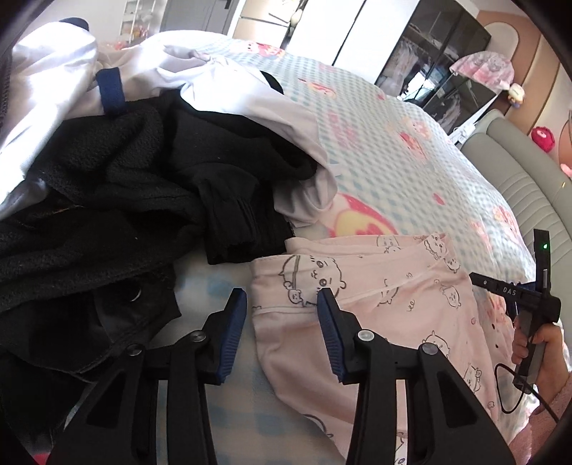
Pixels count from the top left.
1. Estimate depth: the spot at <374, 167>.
About 35.3 cm.
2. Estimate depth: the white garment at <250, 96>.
About 13.8 cm.
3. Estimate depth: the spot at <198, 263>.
About 14.1 cm.
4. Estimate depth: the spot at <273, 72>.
About 51.3 cm.
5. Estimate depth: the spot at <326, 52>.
About 128.8 cm.
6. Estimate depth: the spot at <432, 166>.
About 56.6 cm.
